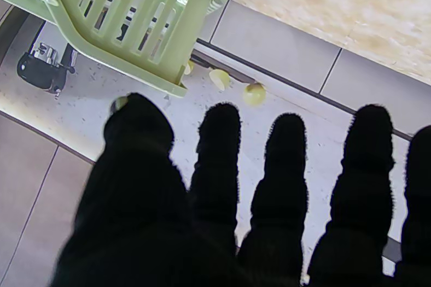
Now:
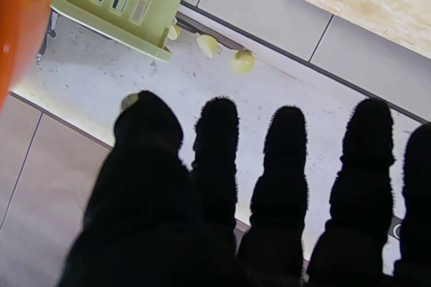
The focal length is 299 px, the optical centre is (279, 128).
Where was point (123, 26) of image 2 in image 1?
[141, 65]
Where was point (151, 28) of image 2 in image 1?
[168, 66]
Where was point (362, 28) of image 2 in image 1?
[371, 60]
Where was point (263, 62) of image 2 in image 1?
[274, 94]
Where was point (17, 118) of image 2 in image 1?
[34, 150]
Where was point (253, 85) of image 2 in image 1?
[264, 117]
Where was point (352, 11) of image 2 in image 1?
[360, 45]
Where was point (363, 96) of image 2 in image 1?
hidden
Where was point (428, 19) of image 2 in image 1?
out of view
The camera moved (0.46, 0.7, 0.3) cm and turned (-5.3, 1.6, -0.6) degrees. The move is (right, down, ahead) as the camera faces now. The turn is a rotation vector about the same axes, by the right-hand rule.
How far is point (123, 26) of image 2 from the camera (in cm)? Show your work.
In image 1: (141, 65)
Lens distortion: small
Corrected for the turn = (141, 65) rotated by (5.3, -1.6, 0.6) degrees = (128, 33)
Disparity in y = 33 − 26 = 7 px, too small to triangulate
Depth by eye ≈ 31.5 cm
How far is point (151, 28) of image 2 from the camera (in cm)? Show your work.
In image 1: (168, 66)
Lens distortion: small
Corrected for the turn = (168, 66) rotated by (5.3, -1.6, 0.6) degrees = (156, 34)
Disparity in y = 34 − 28 = 6 px, too small to triangulate
Depth by eye ≈ 33.2 cm
